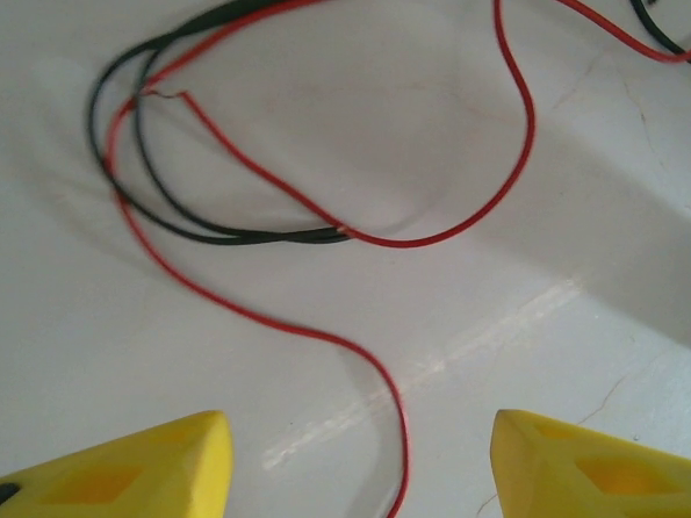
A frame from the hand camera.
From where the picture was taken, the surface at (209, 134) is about 183 millimeters away.
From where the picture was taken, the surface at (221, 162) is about 184 millimeters away.
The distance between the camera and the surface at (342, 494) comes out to 205 millimeters.
